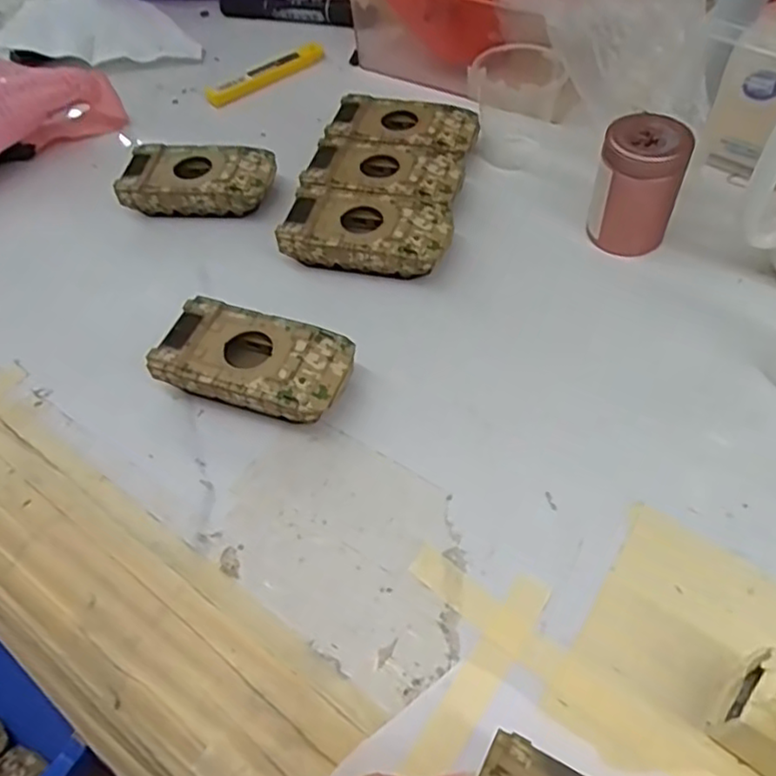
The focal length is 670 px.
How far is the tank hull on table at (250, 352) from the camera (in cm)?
34.2
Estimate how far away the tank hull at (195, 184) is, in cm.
43.6
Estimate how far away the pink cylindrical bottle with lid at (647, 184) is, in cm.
37.4
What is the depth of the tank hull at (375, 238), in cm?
39.5
